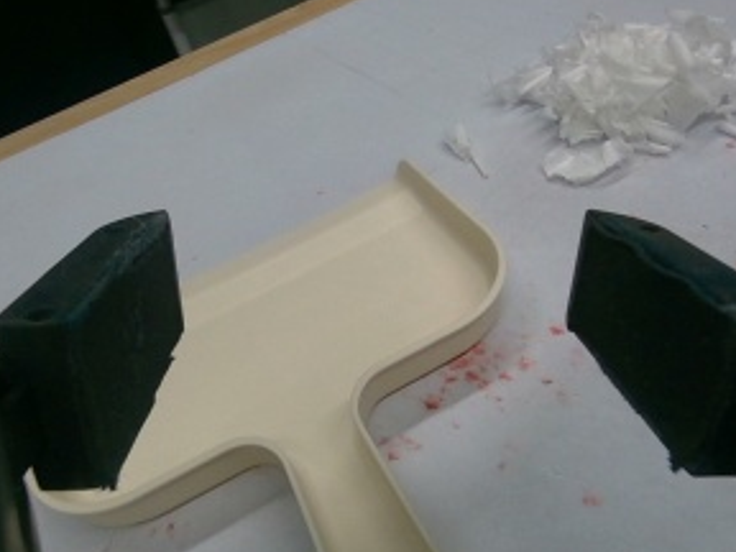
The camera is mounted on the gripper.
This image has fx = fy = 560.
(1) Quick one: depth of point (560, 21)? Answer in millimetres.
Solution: 349 millimetres
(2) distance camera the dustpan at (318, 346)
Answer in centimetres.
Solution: 20.2 centimetres
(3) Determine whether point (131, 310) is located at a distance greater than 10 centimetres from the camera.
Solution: no
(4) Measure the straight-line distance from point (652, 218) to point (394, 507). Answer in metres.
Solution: 0.148 metres
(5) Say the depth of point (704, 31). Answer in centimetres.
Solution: 29.7 centimetres
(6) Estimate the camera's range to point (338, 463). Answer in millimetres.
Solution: 167 millimetres
